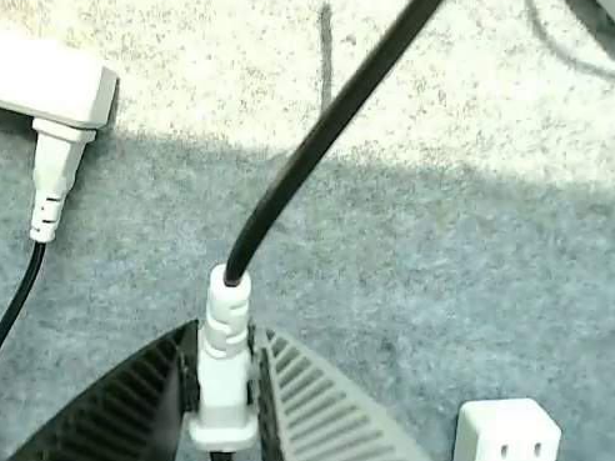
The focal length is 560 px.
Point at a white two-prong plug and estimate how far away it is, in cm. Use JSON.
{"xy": [220, 399], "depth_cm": 12.5}
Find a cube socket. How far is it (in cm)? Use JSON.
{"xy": [509, 451], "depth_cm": 19.9}
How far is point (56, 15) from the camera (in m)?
0.17
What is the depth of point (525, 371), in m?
0.21
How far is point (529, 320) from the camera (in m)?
0.21
